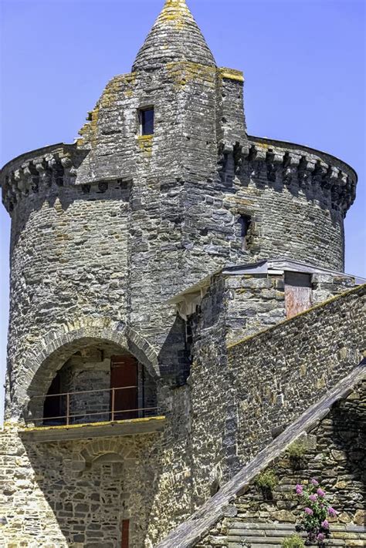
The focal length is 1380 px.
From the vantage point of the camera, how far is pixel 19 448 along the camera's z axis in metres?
31.9

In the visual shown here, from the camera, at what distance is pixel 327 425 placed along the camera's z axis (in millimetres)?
17250

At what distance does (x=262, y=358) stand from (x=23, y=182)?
11.7m

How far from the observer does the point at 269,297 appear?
27453 mm

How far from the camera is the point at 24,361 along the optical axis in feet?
107

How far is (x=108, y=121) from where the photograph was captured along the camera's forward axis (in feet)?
107

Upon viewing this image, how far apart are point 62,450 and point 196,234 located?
5971mm

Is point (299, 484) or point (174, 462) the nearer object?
point (299, 484)

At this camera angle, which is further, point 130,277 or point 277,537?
point 130,277

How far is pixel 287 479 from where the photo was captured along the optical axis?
1695 cm

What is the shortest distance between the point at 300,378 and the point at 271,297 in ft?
16.5

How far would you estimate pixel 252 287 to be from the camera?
27.6 meters

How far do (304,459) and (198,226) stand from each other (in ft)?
47.8

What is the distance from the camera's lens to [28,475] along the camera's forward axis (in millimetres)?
31766

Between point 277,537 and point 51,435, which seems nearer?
point 277,537

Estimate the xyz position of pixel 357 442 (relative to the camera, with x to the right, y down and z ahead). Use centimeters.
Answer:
(218, 210, 1720)

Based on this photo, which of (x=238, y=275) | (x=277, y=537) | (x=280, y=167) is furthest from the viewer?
(x=280, y=167)

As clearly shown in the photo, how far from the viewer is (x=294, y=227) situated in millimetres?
33094

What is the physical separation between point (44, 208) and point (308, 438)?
56.7ft

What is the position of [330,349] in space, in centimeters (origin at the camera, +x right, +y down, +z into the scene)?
(232, 119, 2178)

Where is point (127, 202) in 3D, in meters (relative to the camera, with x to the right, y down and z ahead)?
(-1.28, -1.67, 32.09)

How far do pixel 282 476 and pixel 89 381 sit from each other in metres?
16.6

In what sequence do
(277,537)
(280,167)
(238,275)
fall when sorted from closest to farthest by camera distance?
(277,537), (238,275), (280,167)
